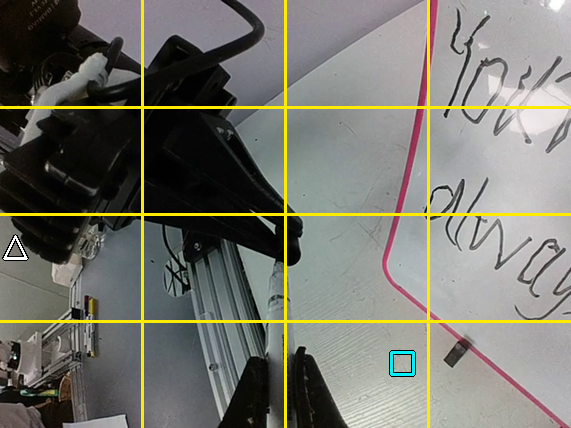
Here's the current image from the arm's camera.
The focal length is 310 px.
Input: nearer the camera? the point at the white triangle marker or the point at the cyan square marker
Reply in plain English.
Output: That would be the point at the cyan square marker.
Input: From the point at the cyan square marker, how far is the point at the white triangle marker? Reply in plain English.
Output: I get 180.4 centimeters.
